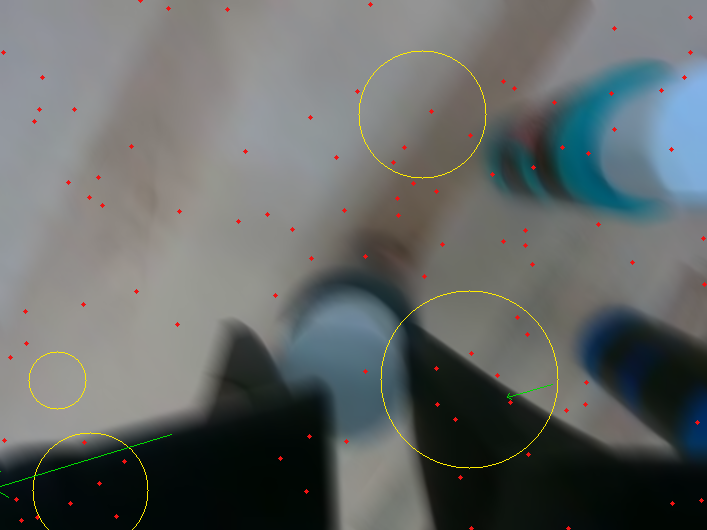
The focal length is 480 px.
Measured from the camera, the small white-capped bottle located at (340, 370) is 9.1 centimeters away.
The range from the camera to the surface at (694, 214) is 18.4 centimeters.
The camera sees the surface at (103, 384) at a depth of 19.8 centimeters.
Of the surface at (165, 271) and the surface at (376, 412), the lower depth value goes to the surface at (376, 412).
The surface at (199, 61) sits 17.4 centimeters from the camera.
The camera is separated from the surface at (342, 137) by 17.9 centimeters.
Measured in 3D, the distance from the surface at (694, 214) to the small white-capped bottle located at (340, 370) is 16.9 centimeters.
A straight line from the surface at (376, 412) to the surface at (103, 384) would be 15.4 centimeters long.
